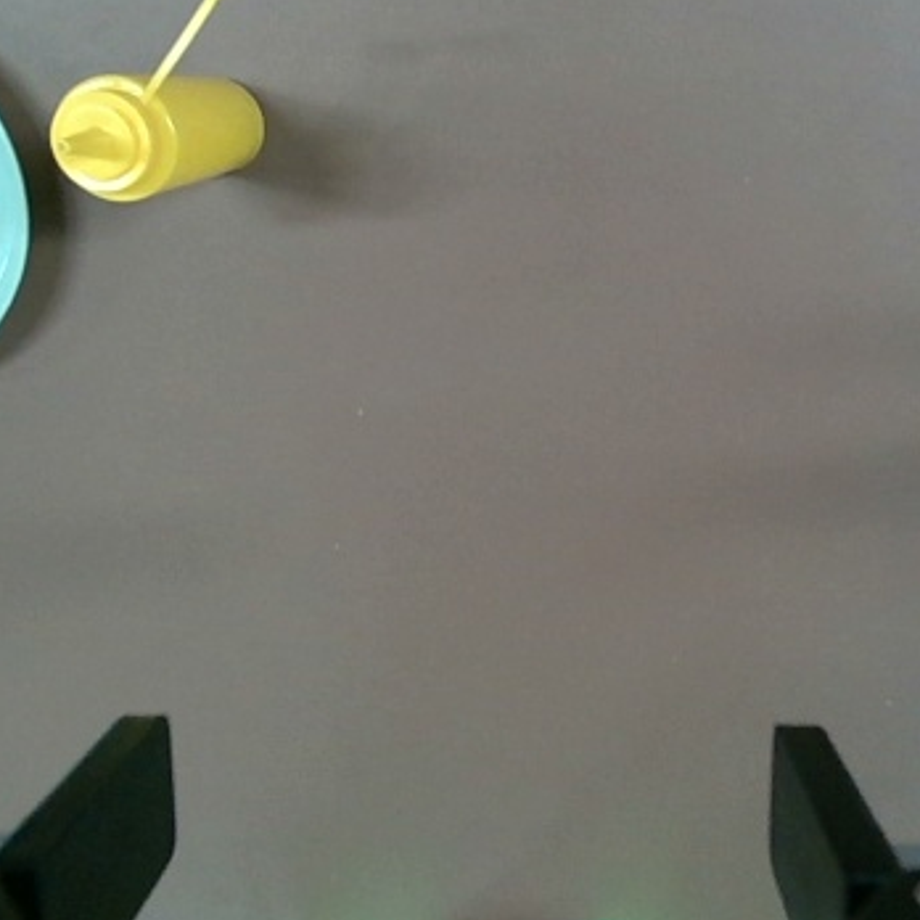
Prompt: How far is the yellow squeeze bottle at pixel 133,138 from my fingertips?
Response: 30.1 cm

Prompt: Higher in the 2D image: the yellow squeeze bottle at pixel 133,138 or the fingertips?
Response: the yellow squeeze bottle at pixel 133,138

